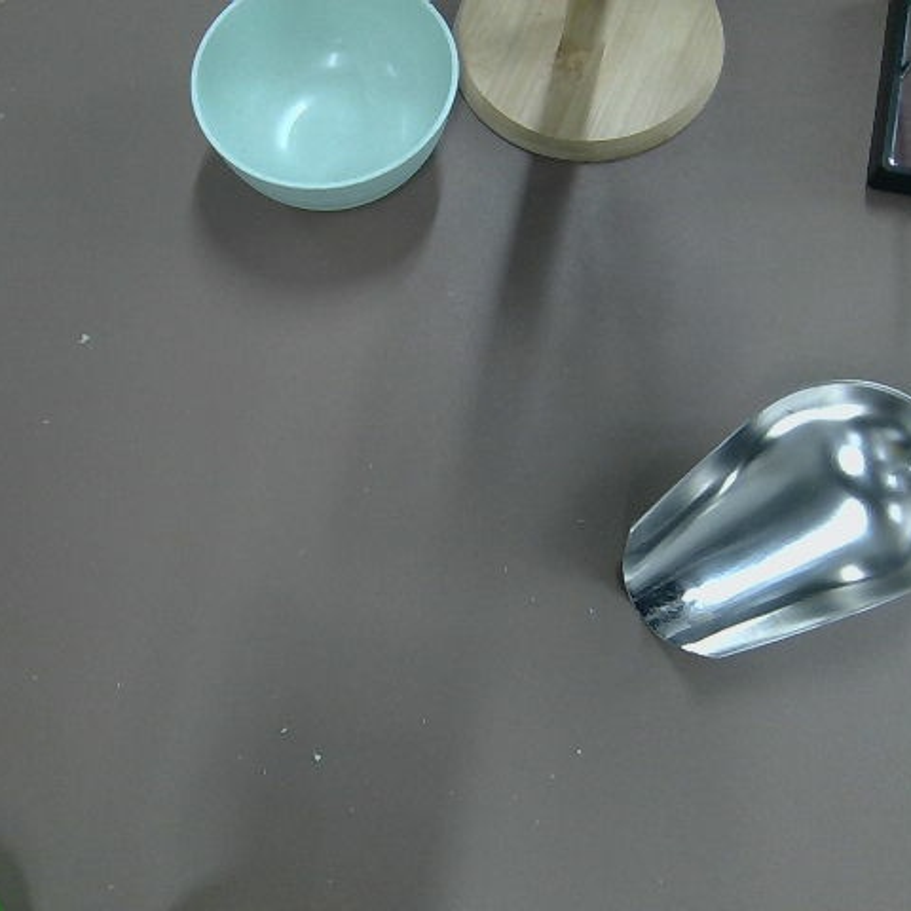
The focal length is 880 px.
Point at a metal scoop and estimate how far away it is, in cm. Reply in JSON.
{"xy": [832, 503], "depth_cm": 38.9}
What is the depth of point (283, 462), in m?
0.442
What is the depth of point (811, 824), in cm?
37.9
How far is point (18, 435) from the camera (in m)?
0.456
